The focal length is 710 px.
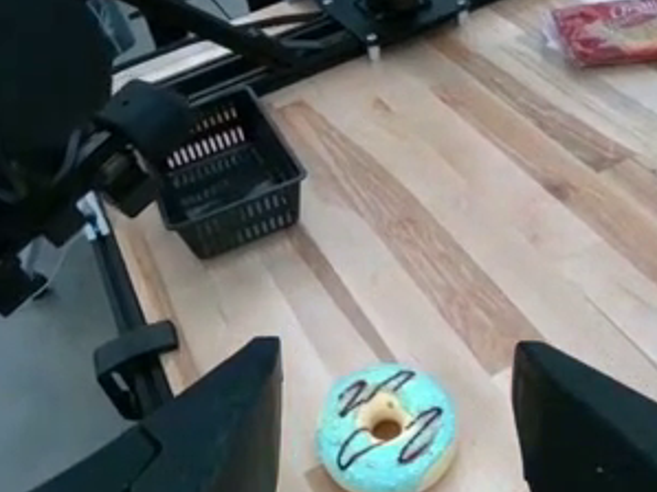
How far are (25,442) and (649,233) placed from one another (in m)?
1.516

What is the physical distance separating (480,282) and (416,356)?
7.8 cm

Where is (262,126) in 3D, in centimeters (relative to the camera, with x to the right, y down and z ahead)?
(-5.7, -10.3, 61.8)

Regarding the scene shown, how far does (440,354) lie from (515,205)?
153 mm

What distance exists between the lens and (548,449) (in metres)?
0.092

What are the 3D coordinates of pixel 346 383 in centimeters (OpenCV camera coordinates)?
(1.1, 8.3, 43.0)

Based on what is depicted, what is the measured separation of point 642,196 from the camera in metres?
0.540

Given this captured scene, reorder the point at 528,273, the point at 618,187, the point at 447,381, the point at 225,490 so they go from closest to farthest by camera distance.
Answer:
the point at 225,490
the point at 447,381
the point at 528,273
the point at 618,187

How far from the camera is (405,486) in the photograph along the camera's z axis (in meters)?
0.386

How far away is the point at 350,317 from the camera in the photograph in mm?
506

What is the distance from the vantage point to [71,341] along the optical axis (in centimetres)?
182.1

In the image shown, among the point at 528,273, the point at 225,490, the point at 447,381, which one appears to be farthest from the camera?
the point at 528,273

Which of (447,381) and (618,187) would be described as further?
(618,187)

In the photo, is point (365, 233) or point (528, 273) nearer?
point (528, 273)

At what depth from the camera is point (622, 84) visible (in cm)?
64.3

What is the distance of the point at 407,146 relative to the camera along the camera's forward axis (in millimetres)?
637

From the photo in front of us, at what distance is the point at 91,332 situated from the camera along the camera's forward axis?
1827mm

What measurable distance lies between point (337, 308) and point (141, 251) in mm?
187

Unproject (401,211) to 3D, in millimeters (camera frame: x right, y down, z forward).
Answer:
(59, -27, 576)

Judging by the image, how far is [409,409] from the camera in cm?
41.2

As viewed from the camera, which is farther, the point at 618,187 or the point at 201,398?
the point at 618,187

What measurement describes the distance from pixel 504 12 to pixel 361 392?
0.518 m

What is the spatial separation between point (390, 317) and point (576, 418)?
1.369ft
